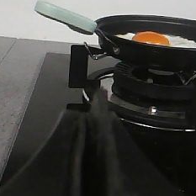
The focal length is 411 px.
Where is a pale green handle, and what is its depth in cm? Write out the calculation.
Position in the image: (64, 14)
Edges: (35, 5), (95, 30)
Size in pixels = √((95 − 35)² + (30 − 5)²) = 65 px
True size ≈ 6.4 cm
Depth = focal length × true size ÷ size in pixels = 411 × 6.4 ÷ 65 = 40.5 cm
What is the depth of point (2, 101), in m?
0.458
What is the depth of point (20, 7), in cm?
73.7
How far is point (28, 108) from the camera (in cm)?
43.8
